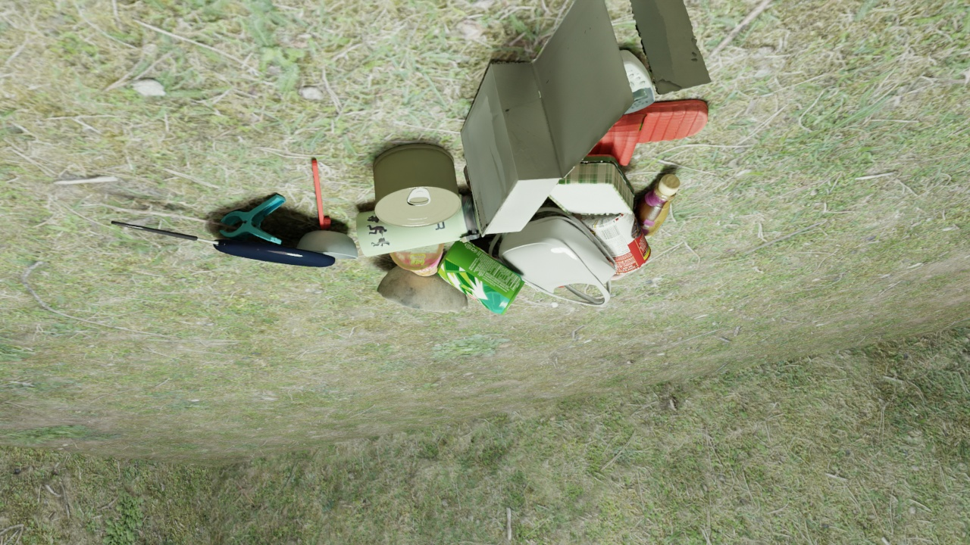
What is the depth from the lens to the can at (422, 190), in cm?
104.0
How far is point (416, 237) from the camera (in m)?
1.112
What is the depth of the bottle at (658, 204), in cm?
122.7
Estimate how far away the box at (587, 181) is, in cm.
107.6
